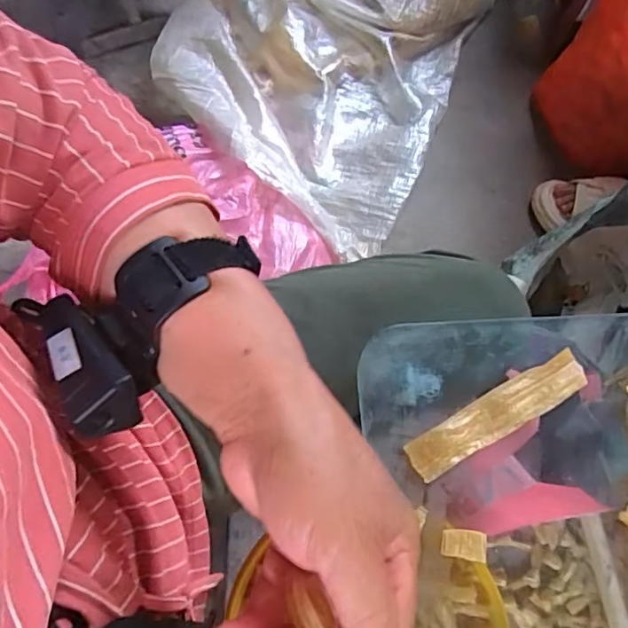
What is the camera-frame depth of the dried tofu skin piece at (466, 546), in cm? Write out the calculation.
Edge pixels: (441, 541), (487, 548)
Actual size across the line of sight: about 2.7 cm
Size in pixels = sqrt((487 - 441)^2 + (548 - 541)^2) = 47 px
Focal length: about 570 px
Depth = focal length * actual size / size in pixels = 570 * 2.7 / 47 = 32.7 cm
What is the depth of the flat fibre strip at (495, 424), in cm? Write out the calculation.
Edge pixels: (412, 465), (579, 364)
Actual size across the line of sight: about 12.3 cm
Size in pixels = sqrt((579 - 412)^2 + (465 - 364)^2) = 195 px
Depth = focal length * actual size / size in pixels = 570 * 12.3 / 195 = 36.0 cm
